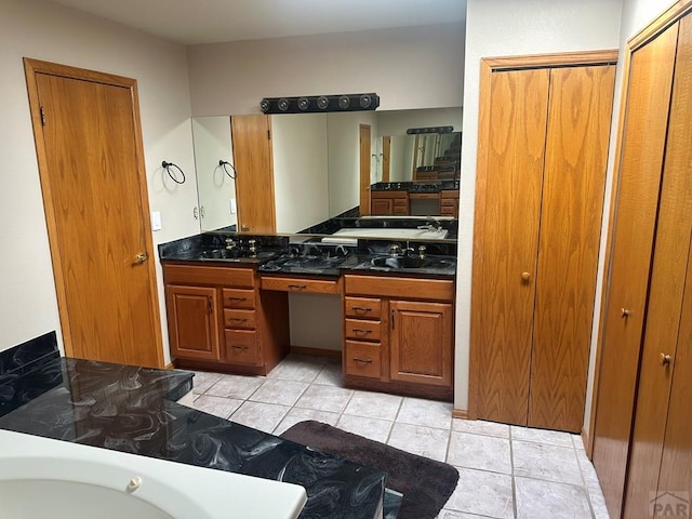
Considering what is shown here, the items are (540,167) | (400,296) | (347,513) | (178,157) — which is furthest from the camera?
(178,157)

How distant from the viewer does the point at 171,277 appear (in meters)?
3.38

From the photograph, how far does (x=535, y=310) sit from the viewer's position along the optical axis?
8.45ft

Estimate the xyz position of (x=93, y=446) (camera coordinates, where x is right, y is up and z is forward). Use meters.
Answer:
(-0.75, -0.55, 1.38)

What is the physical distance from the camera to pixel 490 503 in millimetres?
2139

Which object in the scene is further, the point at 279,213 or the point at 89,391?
the point at 279,213

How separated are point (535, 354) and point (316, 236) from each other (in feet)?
5.90

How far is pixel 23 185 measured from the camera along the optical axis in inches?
91.1

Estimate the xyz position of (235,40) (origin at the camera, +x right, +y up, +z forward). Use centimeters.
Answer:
(-81, 160, 339)

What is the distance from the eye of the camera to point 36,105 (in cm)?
237

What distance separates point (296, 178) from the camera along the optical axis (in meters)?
3.65

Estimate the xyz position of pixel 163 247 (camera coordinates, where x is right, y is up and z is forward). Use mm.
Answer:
(-1320, 90, 3367)

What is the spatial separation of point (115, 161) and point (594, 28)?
109 inches

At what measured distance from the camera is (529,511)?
2.08 metres

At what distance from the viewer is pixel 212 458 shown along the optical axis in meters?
1.28

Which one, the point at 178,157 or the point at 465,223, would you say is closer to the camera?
the point at 465,223

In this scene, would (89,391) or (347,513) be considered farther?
(89,391)

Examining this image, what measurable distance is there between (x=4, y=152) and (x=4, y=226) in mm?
351

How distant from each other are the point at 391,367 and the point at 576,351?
3.64 ft

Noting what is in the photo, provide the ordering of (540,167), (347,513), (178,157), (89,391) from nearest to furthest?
(347,513) < (89,391) < (540,167) < (178,157)

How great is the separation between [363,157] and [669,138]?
2103 mm

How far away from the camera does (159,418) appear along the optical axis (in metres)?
1.51

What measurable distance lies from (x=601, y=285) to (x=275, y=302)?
2209mm
